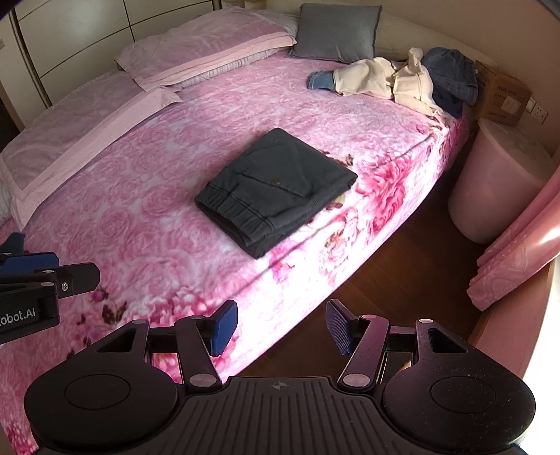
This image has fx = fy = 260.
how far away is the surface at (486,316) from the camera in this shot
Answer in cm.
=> 83.5 centimeters
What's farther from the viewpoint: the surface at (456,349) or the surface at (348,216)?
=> the surface at (348,216)
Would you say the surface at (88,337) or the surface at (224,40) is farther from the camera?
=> the surface at (224,40)
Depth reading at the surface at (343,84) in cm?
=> 81.7 centimeters
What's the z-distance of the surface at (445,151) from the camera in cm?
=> 80.4 centimeters
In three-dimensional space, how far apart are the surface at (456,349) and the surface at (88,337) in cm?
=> 58.2 centimeters
